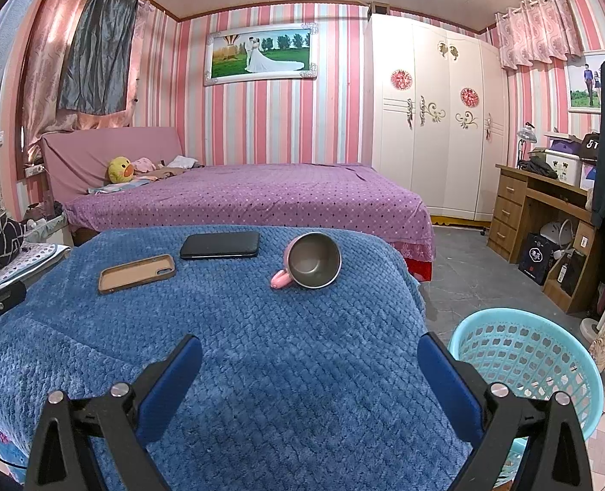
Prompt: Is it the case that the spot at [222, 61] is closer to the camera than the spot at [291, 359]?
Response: Nope.

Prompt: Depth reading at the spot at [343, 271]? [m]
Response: 0.40

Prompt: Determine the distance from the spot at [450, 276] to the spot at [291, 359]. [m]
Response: 1.49

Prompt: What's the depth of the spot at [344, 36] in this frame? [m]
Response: 2.28

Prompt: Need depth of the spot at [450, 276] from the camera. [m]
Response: 1.43

